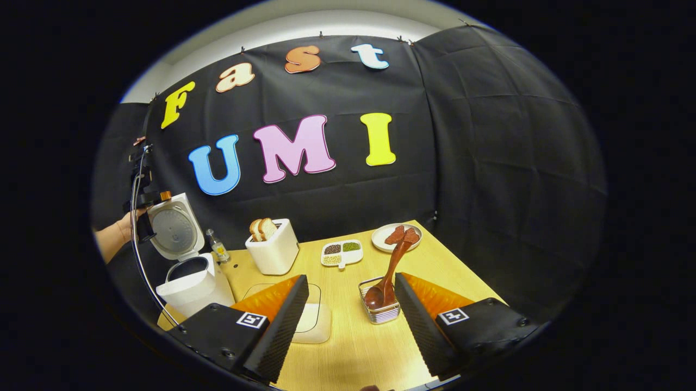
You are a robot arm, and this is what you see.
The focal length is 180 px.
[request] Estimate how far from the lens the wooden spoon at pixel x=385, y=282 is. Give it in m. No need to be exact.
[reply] 0.32m from the camera.
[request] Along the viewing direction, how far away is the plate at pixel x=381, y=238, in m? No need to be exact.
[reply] About 0.66m.
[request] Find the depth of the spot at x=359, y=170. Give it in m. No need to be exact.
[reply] 0.83m.
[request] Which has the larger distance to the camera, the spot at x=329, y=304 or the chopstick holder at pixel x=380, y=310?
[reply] I think the spot at x=329, y=304.
